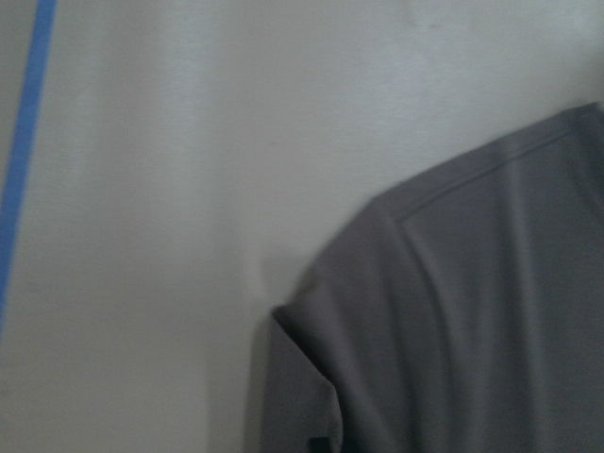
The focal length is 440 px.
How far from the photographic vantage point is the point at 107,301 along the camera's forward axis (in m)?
0.196

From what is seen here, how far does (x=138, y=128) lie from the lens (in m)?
0.216

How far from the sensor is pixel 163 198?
0.690 ft

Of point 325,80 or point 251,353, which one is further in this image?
point 325,80

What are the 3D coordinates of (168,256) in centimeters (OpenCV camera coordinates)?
(-6.2, 1.3, 20.4)

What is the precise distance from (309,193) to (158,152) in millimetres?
77

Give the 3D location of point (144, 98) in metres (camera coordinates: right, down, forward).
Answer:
(-0.079, -0.066, 0.220)

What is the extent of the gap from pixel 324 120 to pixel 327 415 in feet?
0.472

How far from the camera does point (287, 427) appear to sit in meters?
0.184

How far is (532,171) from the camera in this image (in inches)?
9.70

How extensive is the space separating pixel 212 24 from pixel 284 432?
20.6 cm

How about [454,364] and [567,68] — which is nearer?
[454,364]

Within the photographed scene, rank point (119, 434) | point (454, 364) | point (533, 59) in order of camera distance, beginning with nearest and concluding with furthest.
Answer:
point (119, 434)
point (454, 364)
point (533, 59)

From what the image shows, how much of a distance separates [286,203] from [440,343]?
101 mm

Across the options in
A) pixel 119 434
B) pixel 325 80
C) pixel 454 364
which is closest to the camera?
pixel 119 434

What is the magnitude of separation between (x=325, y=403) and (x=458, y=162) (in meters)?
0.144

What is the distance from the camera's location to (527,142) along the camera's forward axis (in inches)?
9.79

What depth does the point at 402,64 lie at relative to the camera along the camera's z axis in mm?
247

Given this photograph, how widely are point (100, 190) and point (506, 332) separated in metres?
0.210

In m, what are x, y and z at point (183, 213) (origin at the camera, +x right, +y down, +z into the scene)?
(-0.057, -0.007, 0.210)

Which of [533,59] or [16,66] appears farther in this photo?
[533,59]

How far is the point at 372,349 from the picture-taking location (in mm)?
205

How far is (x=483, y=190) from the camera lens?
0.779ft
